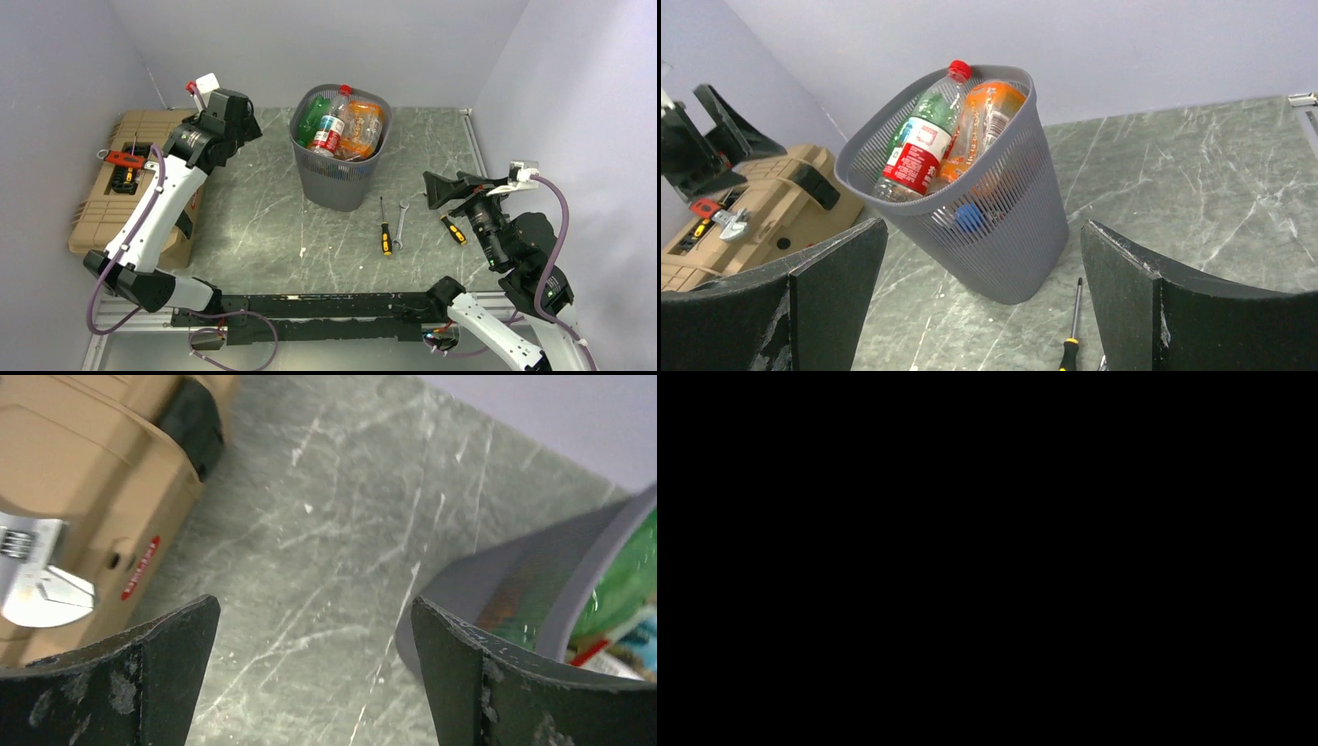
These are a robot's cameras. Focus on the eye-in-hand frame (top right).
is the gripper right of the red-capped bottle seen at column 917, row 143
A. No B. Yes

B. Yes

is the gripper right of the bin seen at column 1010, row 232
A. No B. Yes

A. No

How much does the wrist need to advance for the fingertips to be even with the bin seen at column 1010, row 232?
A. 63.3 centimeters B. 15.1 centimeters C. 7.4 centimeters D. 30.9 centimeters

B. 15.1 centimeters

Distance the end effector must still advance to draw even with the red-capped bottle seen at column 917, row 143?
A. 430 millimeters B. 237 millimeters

B. 237 millimeters

